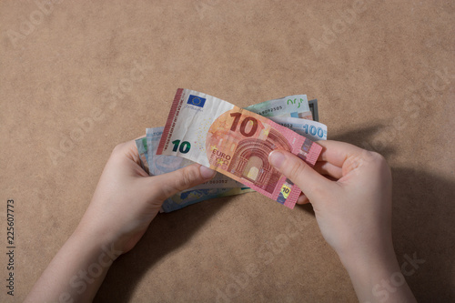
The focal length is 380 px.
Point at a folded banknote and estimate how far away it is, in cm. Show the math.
Pixel: (237, 141)
Edge pixels: (167, 117), (311, 165)
Span in pixels = √((311 - 167)² + (165 - 117)²) = 152 px
Physical span ≈ 12.2 cm
Depth = focal length · physical span / span in pixels = 380 · 12.2 / 152 = 30.5 cm
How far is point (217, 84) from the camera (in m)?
0.374
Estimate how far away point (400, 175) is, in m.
0.347
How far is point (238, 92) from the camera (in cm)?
37.0
